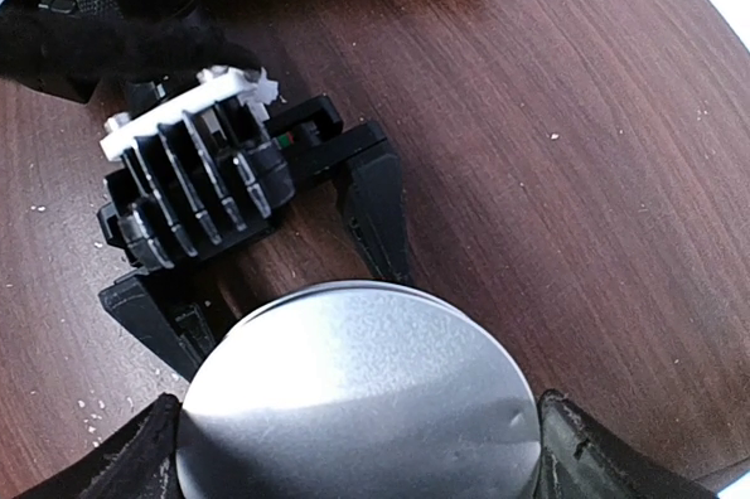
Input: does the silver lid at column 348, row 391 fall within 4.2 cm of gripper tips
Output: yes
